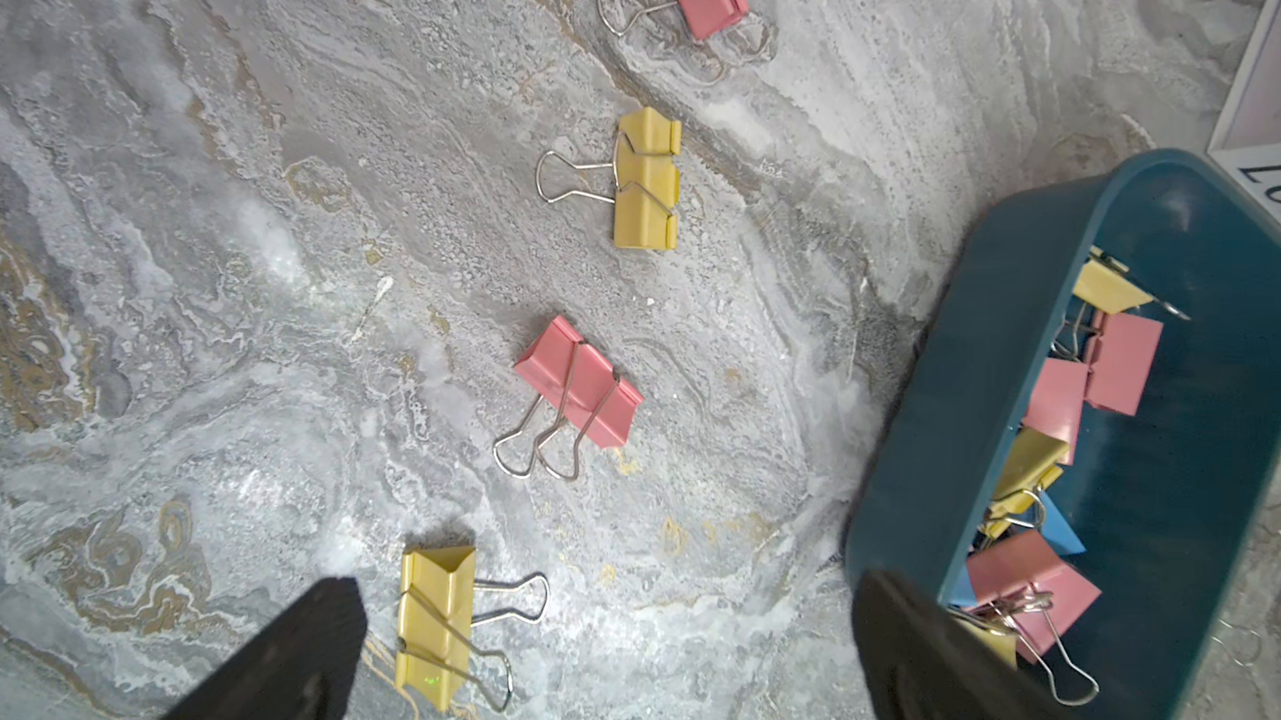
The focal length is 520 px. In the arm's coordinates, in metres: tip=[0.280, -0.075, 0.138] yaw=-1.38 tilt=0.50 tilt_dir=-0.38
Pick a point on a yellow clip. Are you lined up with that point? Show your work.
Yellow clip: at (436, 570)
Where the gripper would land: (522, 408)
Error right in the image: about -0.034 m
Error up in the image: about -0.051 m
Image right, in the arm's axes = (cos(yaw), sin(yaw)) = (cos(-1.38), sin(-1.38)) = (0.190, -0.982)
Image up, in the arm's axes = (-sin(yaw), cos(yaw)) = (0.982, 0.190)
Move = error right * image right + error up * image up = -0.034 * (0.190, -0.982) + (-0.051) * (0.982, 0.190) = (-0.057, 0.024) m
Goal = tip + move = (0.280, -0.075) + (-0.057, 0.024) = (0.223, -0.051) m
Length of the move = sqrt((-0.057)^2 + 0.024^2) = 0.062 m
Lined up (within 0.02 m)? 0.062 >= 0.02, so no
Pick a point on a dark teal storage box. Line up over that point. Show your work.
Dark teal storage box: at (1159, 492)
Where the gripper would land: (522, 408)
Error right in the image: about 0.318 m
Error up in the image: about -0.054 m
Image right, in the arm's axes = (cos(yaw), sin(yaw)) = (cos(-1.38), sin(-1.38)) = (0.190, -0.982)
Image up, in the arm's axes = (-sin(yaw), cos(yaw)) = (0.982, 0.190)
Move = error right * image right + error up * image up = 0.318 * (0.190, -0.982) + (-0.054) * (0.982, 0.190) = (0.007, -0.323) m
Goal = tip + move = (0.280, -0.075) + (0.007, -0.323) = (0.287, -0.398) m
Length of the move = sqrt(0.007^2 + (-0.323)^2) = 0.323 m
Already lined up (within 0.02 m)? 0.323 >= 0.02, so no
